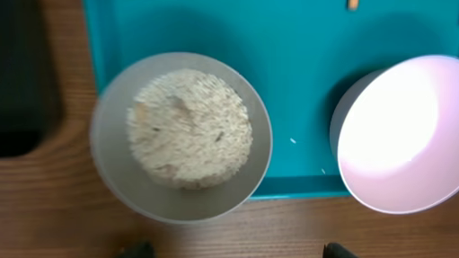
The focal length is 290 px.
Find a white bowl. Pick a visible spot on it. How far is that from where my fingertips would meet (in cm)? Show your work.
Where the fingertips would meet: pixel (236, 254), depth ≈ 9.5 cm
White bowl: pixel (415, 117), depth ≈ 24.5 cm
Ahead = object depth − fingertip depth = 24.5 − 9.5 = 15.0 cm
Right of the fingertips ≈ 15.0 cm
Down from the fingertips ≈ -6.2 cm
Distance = √(ahead² + right² + down²) = √(15.0² + 15.0² + (-6.2)²) = 22.1 cm
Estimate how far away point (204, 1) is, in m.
0.21
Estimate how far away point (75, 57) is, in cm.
21.8
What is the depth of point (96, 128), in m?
0.19
